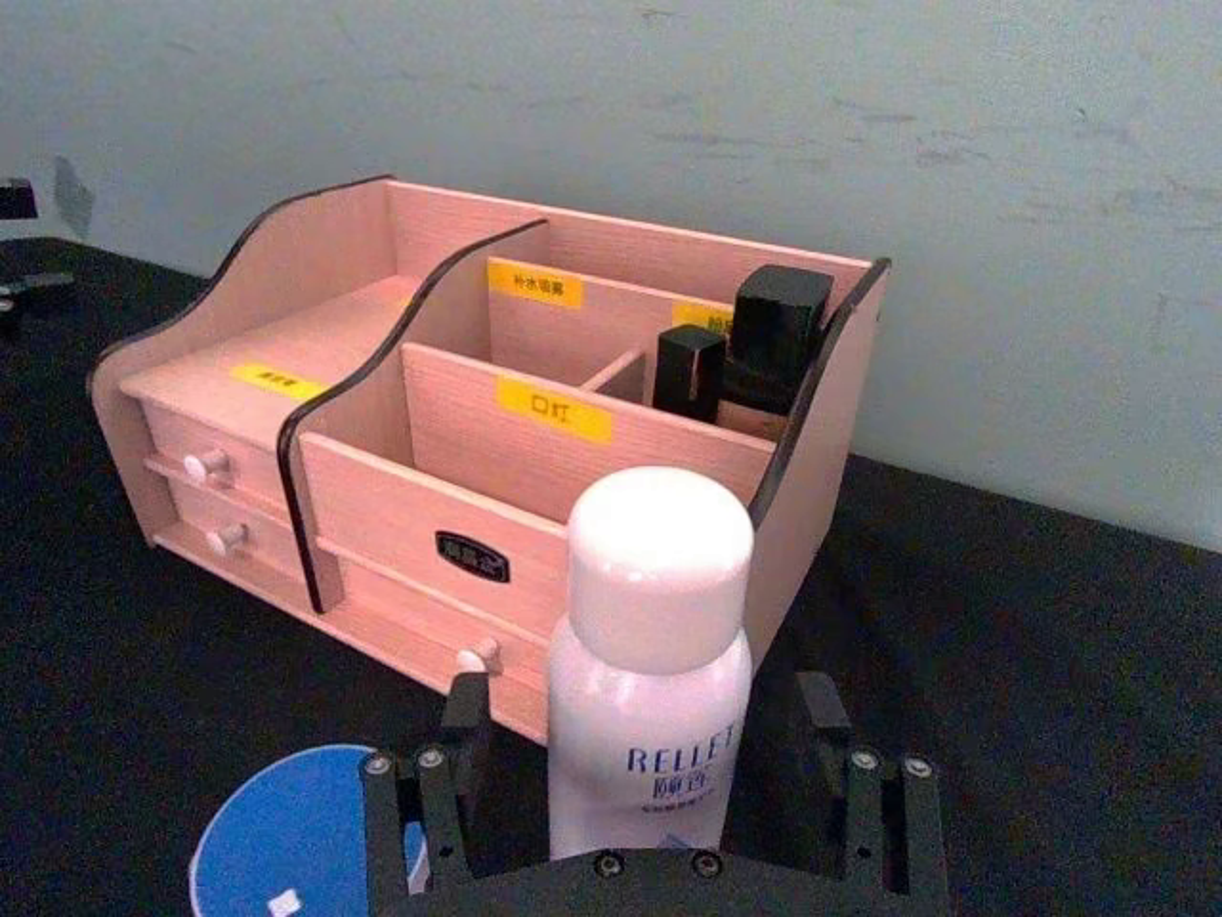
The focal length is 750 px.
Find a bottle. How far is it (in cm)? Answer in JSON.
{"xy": [650, 679], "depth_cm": 14.1}
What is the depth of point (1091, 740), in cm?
27.3
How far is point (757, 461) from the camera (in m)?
0.245
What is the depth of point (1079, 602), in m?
0.337
